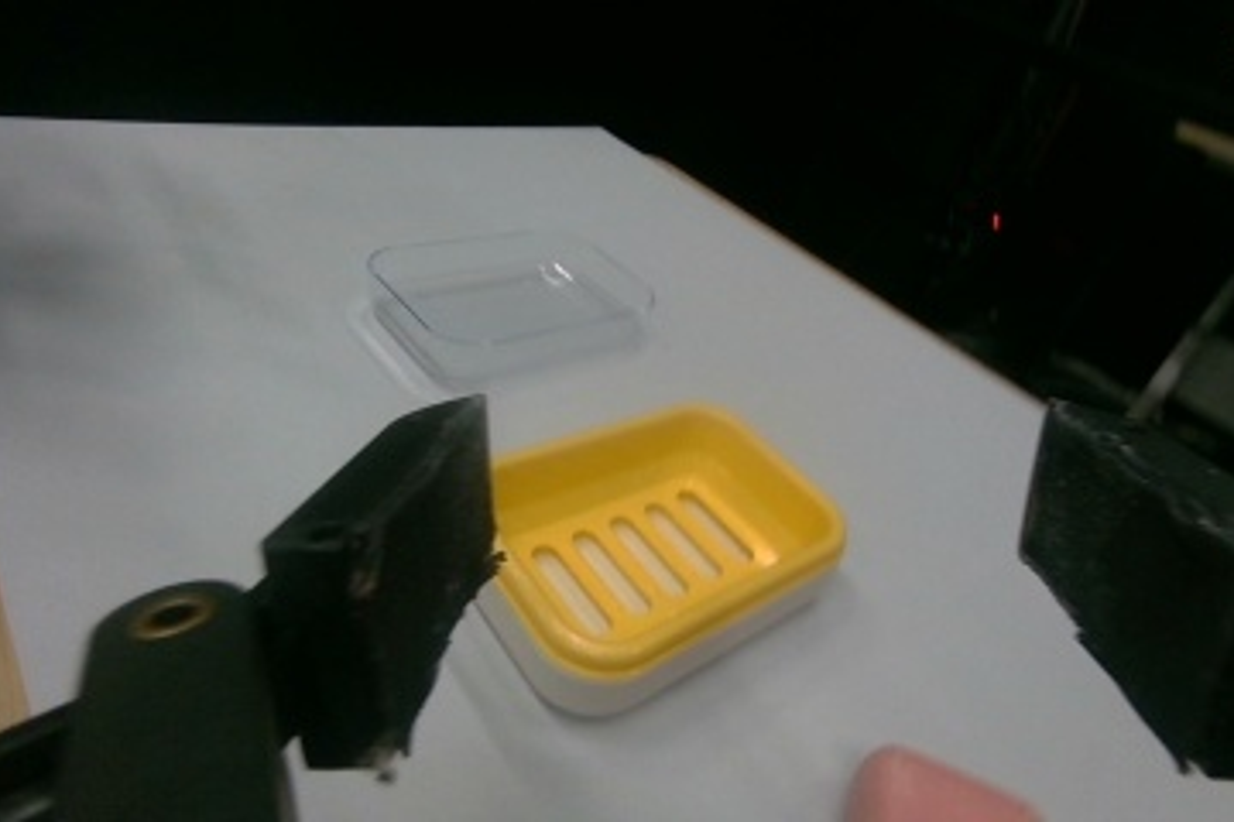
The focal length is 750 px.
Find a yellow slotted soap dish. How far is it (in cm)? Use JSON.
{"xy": [673, 539], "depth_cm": 29.0}
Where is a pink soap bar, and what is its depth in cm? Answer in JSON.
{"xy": [910, 789], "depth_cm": 20.9}
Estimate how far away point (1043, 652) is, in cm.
30.7
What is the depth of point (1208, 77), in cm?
133.2
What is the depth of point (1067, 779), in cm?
26.0
